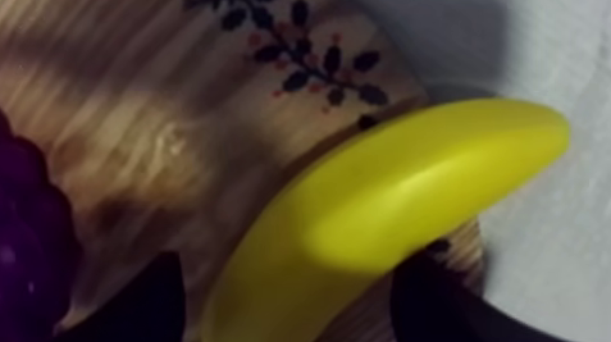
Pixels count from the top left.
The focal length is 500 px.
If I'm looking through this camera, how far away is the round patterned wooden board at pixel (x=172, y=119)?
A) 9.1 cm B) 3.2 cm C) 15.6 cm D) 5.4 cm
C) 15.6 cm
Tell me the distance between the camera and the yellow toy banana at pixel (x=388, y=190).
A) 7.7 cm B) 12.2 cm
B) 12.2 cm
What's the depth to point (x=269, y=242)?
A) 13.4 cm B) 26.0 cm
A) 13.4 cm
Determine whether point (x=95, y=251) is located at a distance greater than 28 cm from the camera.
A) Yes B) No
B) No
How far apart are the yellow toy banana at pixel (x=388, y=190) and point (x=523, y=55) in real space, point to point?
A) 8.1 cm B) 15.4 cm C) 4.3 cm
A) 8.1 cm
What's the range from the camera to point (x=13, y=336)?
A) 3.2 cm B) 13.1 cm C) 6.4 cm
B) 13.1 cm
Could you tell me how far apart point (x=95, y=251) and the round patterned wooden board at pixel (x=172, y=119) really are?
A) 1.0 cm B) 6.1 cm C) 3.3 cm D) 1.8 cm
B) 6.1 cm
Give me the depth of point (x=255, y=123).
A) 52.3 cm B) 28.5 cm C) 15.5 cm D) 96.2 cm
C) 15.5 cm
